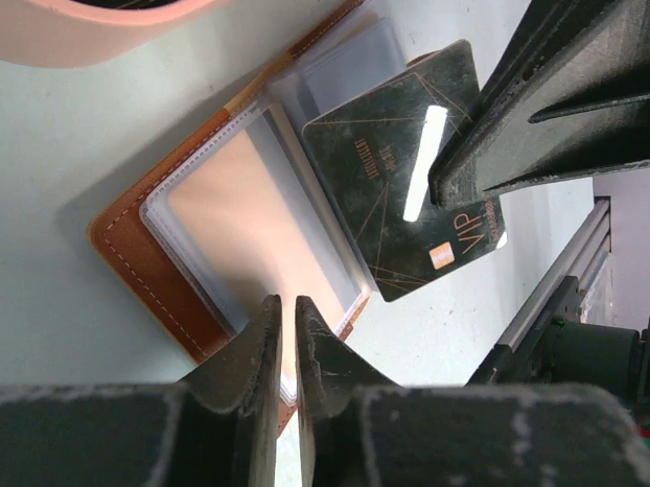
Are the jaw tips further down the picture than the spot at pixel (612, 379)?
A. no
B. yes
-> A
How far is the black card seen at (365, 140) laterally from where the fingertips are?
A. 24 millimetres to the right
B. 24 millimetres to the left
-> A
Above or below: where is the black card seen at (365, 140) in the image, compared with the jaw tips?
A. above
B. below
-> A
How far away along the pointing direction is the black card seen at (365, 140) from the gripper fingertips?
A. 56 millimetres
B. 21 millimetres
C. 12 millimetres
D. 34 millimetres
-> D
